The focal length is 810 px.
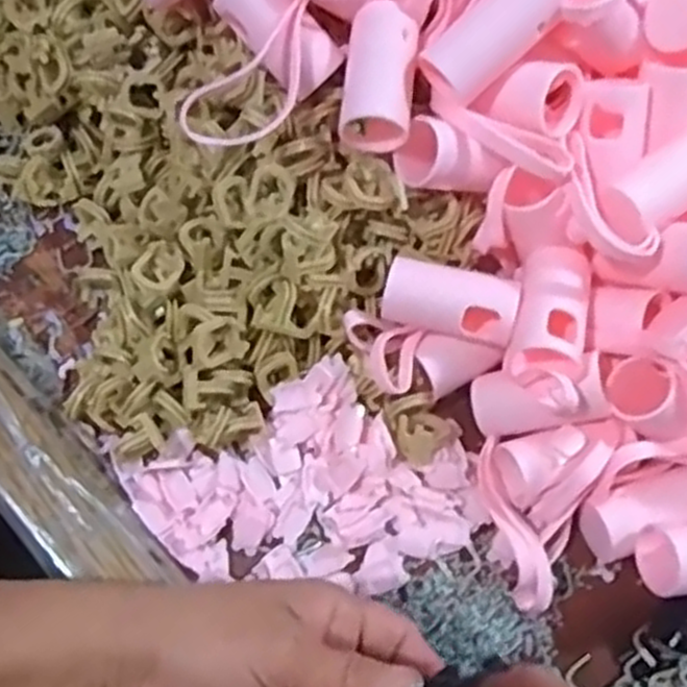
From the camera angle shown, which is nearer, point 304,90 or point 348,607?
point 348,607

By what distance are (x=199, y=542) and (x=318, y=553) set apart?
57 mm

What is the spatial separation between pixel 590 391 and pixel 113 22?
0.299 metres

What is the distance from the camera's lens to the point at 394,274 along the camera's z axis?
39.4cm

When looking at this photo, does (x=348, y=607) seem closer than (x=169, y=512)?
Yes

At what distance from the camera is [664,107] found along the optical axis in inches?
14.99

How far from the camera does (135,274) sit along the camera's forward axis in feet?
1.307

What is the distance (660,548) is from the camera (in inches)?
14.86

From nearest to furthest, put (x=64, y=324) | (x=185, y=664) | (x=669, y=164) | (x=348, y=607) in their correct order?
(x=185, y=664), (x=348, y=607), (x=669, y=164), (x=64, y=324)

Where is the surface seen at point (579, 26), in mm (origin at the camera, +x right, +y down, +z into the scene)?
(106, -143, 375)

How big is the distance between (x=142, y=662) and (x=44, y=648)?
0.117 ft

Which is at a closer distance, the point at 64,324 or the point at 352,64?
the point at 352,64

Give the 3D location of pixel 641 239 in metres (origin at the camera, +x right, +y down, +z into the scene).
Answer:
(0.129, -0.045, 0.360)

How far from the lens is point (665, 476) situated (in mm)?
397

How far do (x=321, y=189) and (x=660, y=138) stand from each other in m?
0.156

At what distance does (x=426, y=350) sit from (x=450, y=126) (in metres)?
0.106

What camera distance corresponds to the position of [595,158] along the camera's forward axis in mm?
380

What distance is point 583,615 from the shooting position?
391 millimetres

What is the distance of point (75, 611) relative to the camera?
11.36 inches

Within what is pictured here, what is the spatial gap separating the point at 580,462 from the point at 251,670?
181 mm

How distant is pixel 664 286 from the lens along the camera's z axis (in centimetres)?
38.3

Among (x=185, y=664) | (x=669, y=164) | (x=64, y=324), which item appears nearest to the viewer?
(x=185, y=664)

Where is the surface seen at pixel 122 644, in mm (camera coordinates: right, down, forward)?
(-78, 106, 281)
